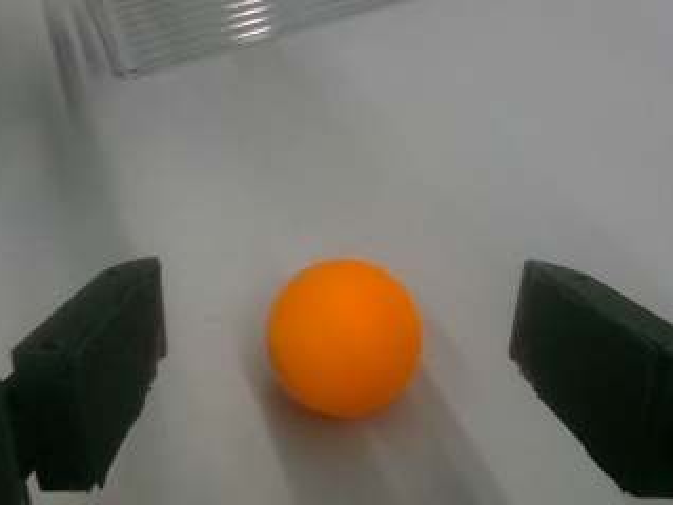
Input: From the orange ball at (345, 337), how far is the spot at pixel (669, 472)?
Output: Around 6.0 cm
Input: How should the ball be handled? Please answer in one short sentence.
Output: It should be held gently and steadily so that it does not roll away.
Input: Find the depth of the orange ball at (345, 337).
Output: Around 10.6 cm
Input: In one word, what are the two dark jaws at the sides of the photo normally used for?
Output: Gripping
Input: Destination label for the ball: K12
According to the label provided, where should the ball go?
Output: To location K12.
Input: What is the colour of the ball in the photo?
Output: The ball is orange.
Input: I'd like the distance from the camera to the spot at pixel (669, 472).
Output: Around 7.2 cm
